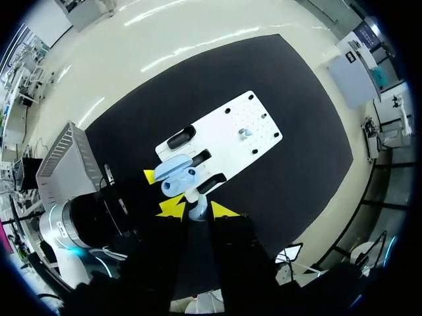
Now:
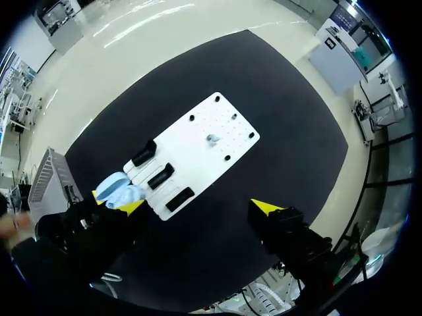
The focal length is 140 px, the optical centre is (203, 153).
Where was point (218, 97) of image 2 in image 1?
[252, 95]
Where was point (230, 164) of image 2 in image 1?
[256, 157]
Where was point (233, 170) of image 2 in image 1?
[257, 164]
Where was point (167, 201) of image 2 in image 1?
[197, 184]
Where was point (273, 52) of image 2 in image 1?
[299, 60]
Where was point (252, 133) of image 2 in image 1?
[277, 133]
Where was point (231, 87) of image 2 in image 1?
[261, 88]
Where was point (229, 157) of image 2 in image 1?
[256, 151]
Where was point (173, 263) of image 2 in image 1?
[191, 246]
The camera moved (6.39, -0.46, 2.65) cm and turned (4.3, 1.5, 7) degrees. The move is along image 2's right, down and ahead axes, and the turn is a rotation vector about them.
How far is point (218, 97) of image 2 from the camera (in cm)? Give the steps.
Match in image 1: (252, 95)
Lens distortion: too large to triangulate
Estimated depth ≈ 32.3 cm
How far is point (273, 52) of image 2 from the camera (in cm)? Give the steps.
Match in image 1: (299, 60)
Lens distortion: too large to triangulate
Estimated depth ≈ 39.1 cm
